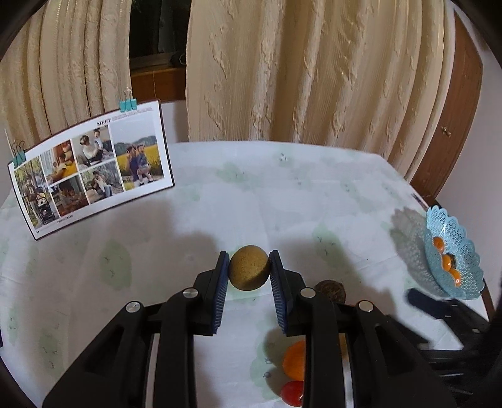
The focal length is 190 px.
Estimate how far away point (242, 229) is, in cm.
25.2
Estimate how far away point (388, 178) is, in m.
0.412
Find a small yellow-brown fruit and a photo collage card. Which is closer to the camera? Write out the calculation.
Small yellow-brown fruit: at (250, 266), depth ~ 11.2 cm
Photo collage card: at (112, 159), depth ~ 22.6 cm
Compare the depths: 11.2 < 22.6
Closer: small yellow-brown fruit
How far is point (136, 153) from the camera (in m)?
0.246
